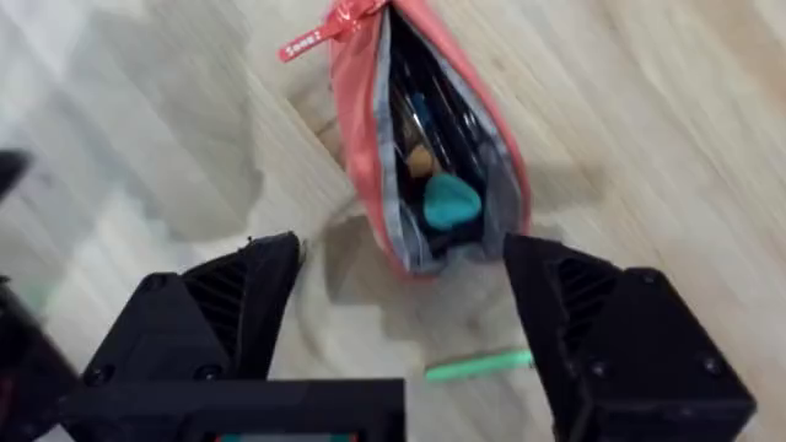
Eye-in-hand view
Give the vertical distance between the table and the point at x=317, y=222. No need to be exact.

0mm

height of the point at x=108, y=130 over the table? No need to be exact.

0mm

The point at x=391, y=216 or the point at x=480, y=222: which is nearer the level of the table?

the point at x=480, y=222

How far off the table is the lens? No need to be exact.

357mm

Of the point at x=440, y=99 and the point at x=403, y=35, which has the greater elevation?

the point at x=403, y=35

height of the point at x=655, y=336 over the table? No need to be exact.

261mm

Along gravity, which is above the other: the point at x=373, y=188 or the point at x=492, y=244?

the point at x=373, y=188

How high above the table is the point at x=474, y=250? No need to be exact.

44mm

